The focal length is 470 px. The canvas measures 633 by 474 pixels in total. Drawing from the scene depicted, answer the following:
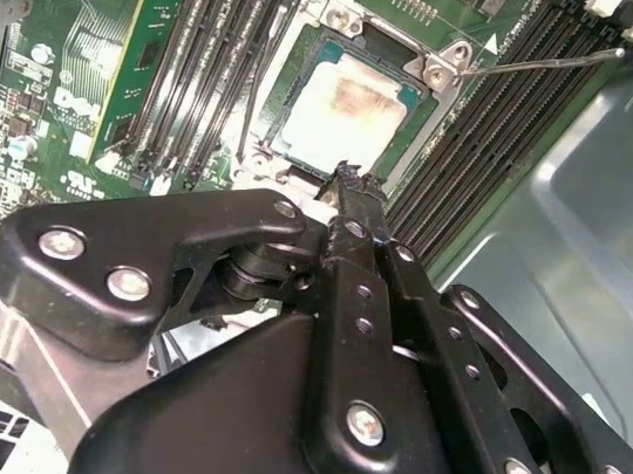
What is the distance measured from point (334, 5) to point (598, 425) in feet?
0.512

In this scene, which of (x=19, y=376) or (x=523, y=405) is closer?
(x=19, y=376)

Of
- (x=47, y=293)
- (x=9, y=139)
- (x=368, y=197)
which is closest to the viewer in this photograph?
(x=47, y=293)

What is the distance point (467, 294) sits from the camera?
0.121 meters

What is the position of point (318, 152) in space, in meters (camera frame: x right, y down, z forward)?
(0.001, -0.037, 0.203)

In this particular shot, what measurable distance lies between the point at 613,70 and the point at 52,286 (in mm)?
219

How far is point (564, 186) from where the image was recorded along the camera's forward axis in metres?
0.200

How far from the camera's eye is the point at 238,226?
9.8 cm

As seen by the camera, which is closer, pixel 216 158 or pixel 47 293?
pixel 47 293

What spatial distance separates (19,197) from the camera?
22.3 cm

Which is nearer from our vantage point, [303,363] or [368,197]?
[303,363]

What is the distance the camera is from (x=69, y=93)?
7.66 inches

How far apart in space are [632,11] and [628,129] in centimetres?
4.4

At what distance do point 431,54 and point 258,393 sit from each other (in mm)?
160

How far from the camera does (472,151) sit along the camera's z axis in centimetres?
20.6

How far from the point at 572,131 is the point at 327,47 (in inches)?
4.58

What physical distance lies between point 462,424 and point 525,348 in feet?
0.145

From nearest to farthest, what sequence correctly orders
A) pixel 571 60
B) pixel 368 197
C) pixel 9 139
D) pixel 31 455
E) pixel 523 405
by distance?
pixel 523 405 → pixel 368 197 → pixel 571 60 → pixel 9 139 → pixel 31 455

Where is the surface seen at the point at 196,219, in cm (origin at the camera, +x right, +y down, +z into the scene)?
(-2.4, -0.4, 9.3)

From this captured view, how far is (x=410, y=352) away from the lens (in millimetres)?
94

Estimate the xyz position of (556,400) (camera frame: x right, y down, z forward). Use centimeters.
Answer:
(5.0, 3.4, 9.7)

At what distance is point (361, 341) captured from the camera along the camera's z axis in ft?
0.258

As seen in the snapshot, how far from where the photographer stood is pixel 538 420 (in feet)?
0.322
